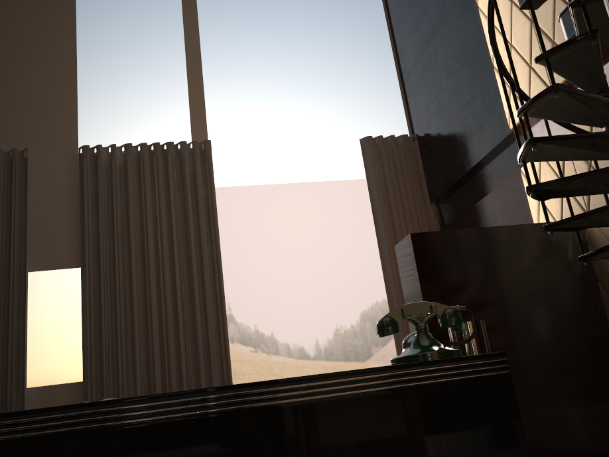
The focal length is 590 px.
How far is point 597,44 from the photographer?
264cm

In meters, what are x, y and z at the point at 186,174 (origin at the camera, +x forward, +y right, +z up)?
(5.98, -1.20, 0.56)

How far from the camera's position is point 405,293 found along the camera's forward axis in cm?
390

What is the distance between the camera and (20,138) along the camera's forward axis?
590 cm

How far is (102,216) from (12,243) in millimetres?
845

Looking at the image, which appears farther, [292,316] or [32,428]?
[292,316]

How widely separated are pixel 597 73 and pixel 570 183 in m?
0.53

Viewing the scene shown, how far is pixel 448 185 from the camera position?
233 inches

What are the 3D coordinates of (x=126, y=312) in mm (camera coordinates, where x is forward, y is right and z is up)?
(5510, -1673, -791)

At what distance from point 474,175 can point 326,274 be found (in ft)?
6.74

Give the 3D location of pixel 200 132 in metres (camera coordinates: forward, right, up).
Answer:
(6.26, -1.11, 1.02)

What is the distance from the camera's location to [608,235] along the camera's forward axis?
374cm

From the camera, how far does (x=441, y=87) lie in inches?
233

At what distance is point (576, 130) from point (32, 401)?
15.9ft

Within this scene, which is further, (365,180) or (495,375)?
(365,180)

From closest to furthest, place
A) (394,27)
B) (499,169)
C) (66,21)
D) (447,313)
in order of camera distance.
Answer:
(447,313) < (499,169) < (66,21) < (394,27)

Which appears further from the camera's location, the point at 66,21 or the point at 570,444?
the point at 66,21

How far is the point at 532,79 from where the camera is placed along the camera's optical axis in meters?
4.39

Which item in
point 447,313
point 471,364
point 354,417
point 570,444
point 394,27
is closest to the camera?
point 354,417

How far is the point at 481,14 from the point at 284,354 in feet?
12.6

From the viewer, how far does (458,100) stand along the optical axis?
5.59 meters

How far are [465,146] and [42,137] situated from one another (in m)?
4.20

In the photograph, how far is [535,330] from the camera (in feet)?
12.1
